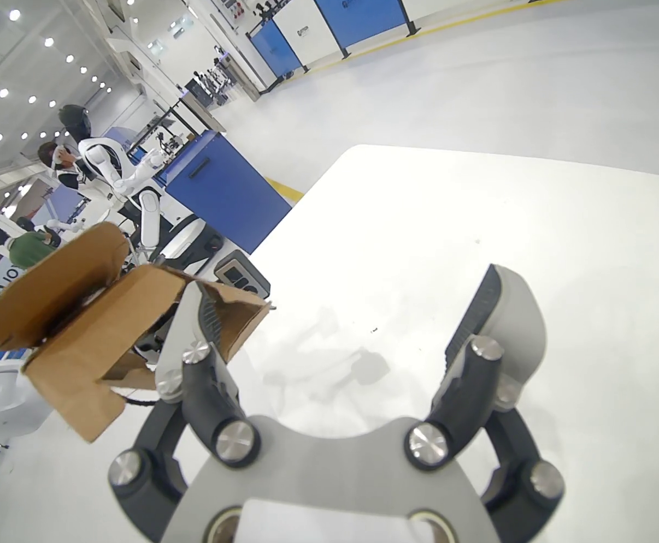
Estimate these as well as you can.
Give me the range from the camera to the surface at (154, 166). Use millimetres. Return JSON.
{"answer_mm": 1980}

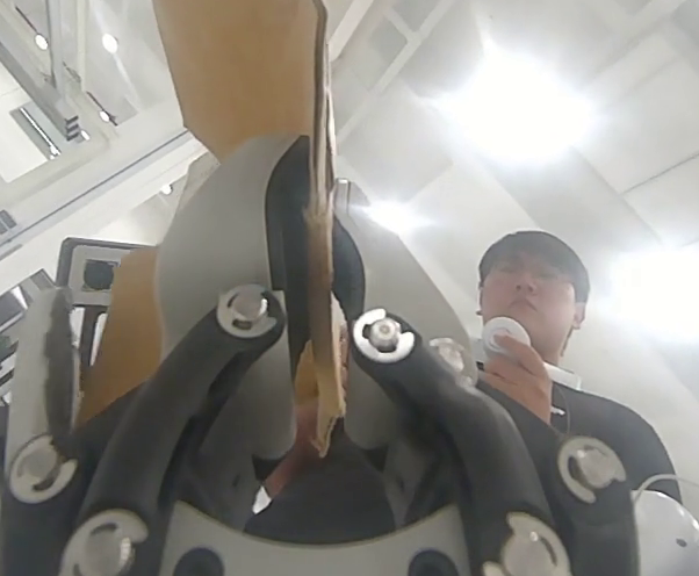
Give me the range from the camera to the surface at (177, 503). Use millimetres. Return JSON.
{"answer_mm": 72}

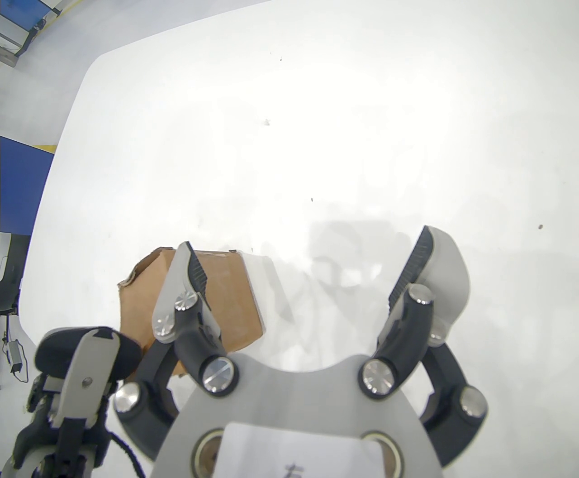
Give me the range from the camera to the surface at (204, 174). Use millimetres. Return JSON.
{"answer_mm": 255}

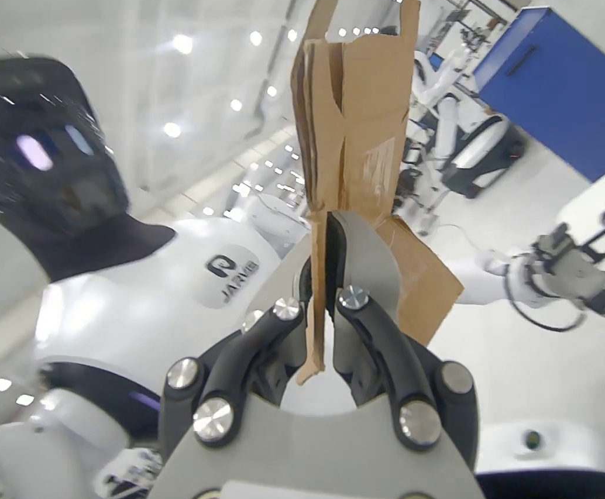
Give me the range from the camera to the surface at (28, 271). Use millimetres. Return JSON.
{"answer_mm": 4189}

